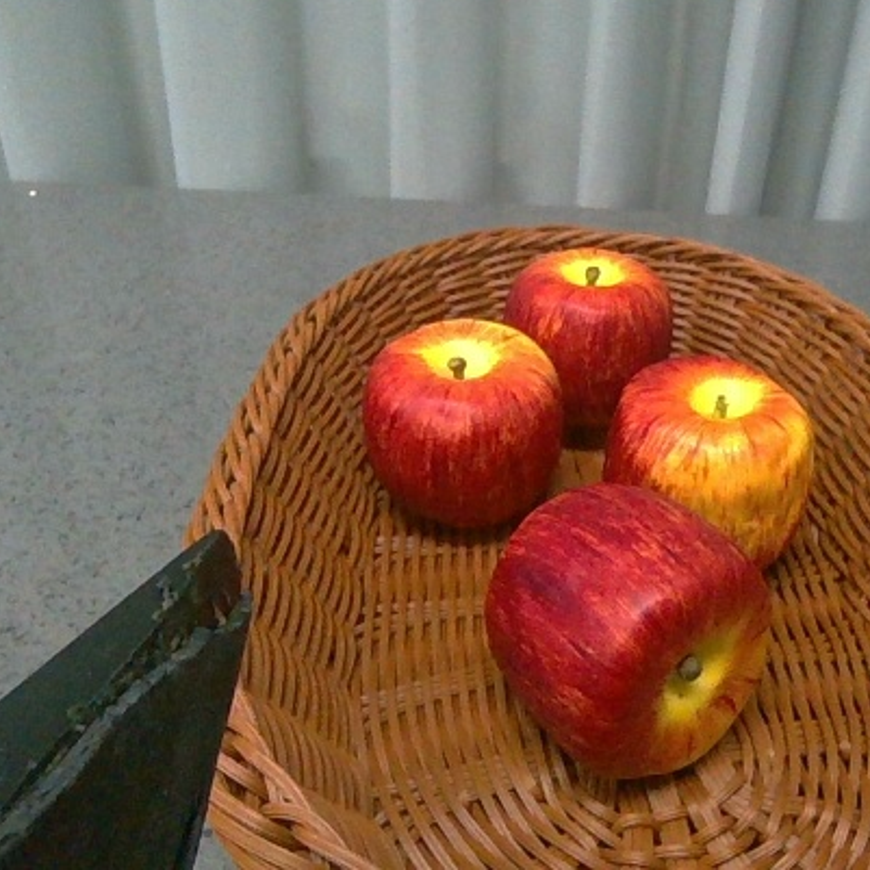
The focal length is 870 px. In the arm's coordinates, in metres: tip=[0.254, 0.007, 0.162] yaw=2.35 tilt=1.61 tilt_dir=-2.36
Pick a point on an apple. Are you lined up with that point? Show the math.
Apple: pixel (463, 398)
Going straight down, the gripper lands: below the picture
Offset right in the picture: about -0.021 m
Offset up in the picture: about 0.163 m
Picture right, in the arm's axes = (cos(yaw), sin(yaw)) = (cos(2.35), sin(2.35)) = (-0.703, 0.711)
Picture up, in the arm's axes = (-sin(yaw), cos(yaw)) = (-0.711, -0.703)
Move = offset right * picture right + offset up * picture up = -0.021 * (-0.703, 0.711) + 0.163 * (-0.711, -0.703) = (-0.101, -0.130) m
New position = tip + move = (0.254, 0.007) + (-0.101, -0.130) = (0.153, -0.123) m
Length of the move = sqrt((-0.101)^2 + (-0.130)^2) = 0.165 m
Lined up (within 0.02 m)? 0.165 >= 0.02, so no
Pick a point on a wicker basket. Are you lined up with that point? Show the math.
Wicker basket: pixel (382, 749)
Going straight down, the gripper lands: below the picture
Offset right in the picture: about -0.039 m
Offset up in the picture: about 0.079 m
Picture right, in the arm's axes = (cos(yaw), sin(yaw)) = (cos(2.35), sin(2.35)) = (-0.703, 0.711)
Picture up, in the arm's axes = (-sin(yaw), cos(yaw)) = (-0.711, -0.703)
Move = offset right * picture right + offset up * picture up = -0.039 * (-0.703, 0.711) + 0.079 * (-0.711, -0.703) = (-0.029, -0.083) m
New position = tip + move = (0.254, 0.007) + (-0.029, -0.083) = (0.225, -0.076) m
Length of the move = sqrt((-0.029)^2 + (-0.083)^2) = 0.088 m
Lined up (within 0.02 m)? 0.088 >= 0.02, so no
